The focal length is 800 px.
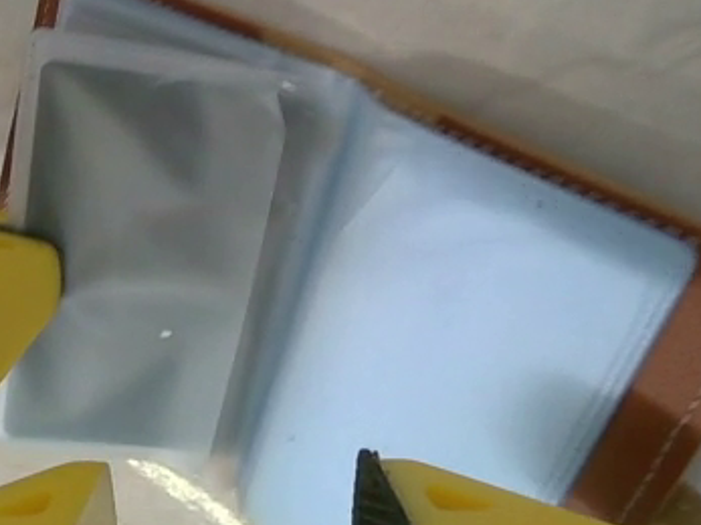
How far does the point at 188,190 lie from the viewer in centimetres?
15.9

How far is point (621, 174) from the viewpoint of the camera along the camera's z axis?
0.141m

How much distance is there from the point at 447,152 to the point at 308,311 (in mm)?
43

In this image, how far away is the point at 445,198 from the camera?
0.464ft

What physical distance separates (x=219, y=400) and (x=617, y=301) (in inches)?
3.42

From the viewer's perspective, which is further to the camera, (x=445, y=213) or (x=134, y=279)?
(x=134, y=279)

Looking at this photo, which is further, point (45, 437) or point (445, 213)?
point (45, 437)

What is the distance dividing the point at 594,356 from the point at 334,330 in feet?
0.155

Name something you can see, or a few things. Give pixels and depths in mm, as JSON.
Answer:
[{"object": "raised sleeve", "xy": [144, 249], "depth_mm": 161}]

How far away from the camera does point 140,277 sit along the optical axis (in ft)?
0.536

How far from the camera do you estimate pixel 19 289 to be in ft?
0.451

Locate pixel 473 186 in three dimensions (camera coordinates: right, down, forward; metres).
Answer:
(0.020, -0.013, 0.139)

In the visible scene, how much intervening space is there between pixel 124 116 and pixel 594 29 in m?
0.086

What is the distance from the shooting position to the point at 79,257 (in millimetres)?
158

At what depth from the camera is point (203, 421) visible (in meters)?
0.180

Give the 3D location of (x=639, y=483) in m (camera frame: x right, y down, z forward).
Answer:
(0.047, 0.036, 0.142)

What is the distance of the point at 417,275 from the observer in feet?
0.482
